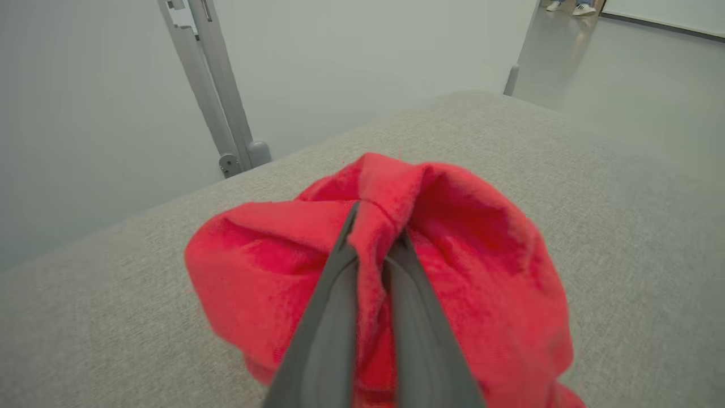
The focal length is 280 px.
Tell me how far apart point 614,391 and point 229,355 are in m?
0.230

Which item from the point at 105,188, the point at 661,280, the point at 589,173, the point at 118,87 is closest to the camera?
the point at 661,280

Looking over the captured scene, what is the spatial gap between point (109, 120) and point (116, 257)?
0.313 meters

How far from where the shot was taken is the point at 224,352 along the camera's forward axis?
16.3 cm

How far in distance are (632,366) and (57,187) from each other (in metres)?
0.708

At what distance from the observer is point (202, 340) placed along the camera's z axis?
168 millimetres

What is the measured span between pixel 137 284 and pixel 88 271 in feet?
0.173

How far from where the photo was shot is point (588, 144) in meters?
0.383

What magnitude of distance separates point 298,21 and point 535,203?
0.493 metres

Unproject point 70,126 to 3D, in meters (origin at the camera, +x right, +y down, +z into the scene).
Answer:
(-0.429, -0.099, 0.384)

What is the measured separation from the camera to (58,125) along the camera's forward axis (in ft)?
1.231

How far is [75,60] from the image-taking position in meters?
0.351

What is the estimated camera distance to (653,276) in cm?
21.4

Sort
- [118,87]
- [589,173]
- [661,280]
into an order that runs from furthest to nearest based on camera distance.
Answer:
1. [118,87]
2. [589,173]
3. [661,280]

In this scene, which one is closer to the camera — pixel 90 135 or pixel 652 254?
pixel 652 254

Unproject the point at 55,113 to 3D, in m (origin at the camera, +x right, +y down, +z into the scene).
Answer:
(-0.433, -0.114, 0.366)

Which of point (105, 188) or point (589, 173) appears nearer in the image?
point (589, 173)

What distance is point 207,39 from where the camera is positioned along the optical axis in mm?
436

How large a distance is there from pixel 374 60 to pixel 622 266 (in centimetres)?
58.8

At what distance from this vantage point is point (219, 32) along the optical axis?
0.443 metres

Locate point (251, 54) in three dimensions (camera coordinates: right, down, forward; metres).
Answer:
(-0.198, -0.250, 0.488)

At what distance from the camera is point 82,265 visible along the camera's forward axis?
215 millimetres

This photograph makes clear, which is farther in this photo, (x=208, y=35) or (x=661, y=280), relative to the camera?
(x=208, y=35)
